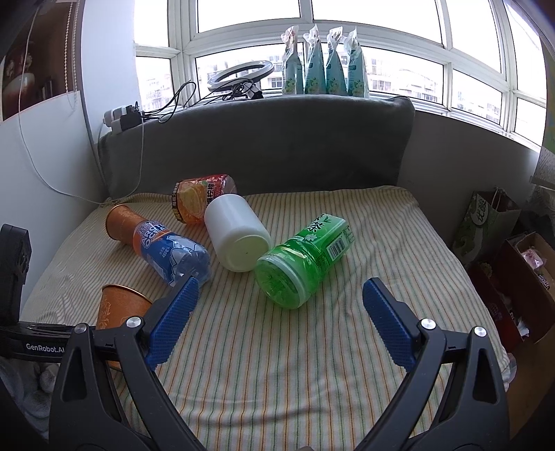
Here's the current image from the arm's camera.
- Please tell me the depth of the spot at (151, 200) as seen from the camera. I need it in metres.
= 0.489
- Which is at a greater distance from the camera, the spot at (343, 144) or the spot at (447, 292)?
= spot at (343, 144)
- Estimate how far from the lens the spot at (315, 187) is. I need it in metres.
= 0.467
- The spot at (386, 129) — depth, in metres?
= 0.379
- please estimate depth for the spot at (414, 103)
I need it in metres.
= 0.914
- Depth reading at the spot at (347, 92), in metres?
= 0.512
